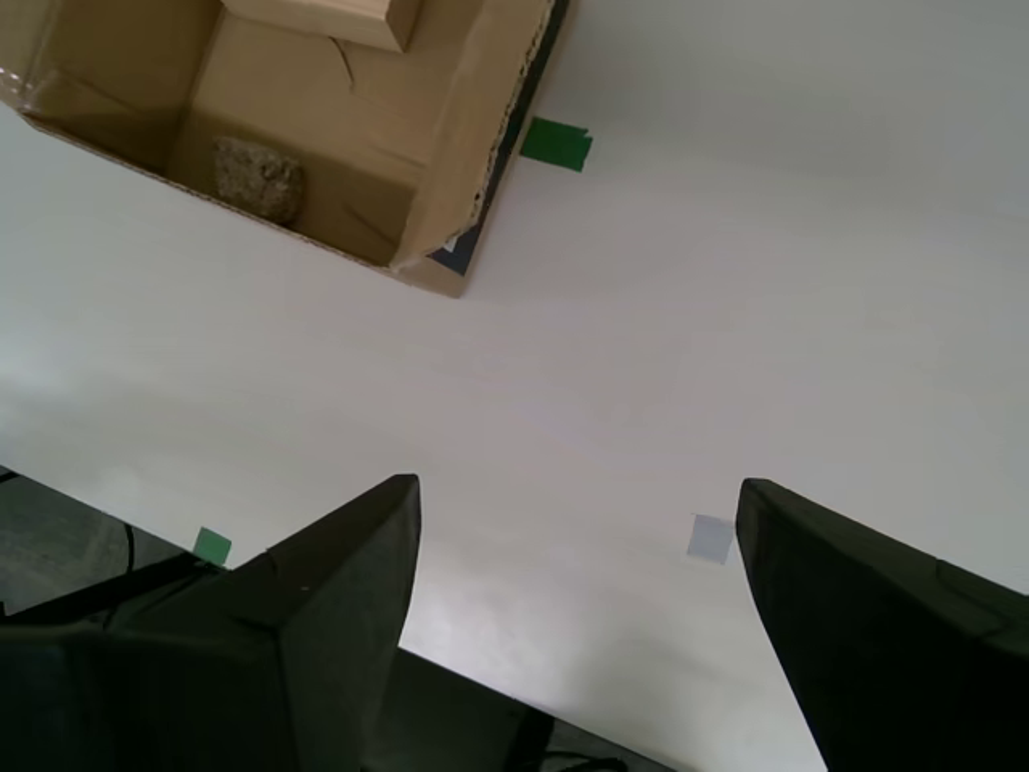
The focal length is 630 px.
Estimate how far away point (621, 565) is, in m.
0.38
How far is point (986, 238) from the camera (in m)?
0.34
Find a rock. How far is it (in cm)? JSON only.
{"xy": [259, 180], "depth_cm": 38.6}
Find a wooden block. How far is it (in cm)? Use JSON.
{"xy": [344, 24], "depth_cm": 37.1}
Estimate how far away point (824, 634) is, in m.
0.08
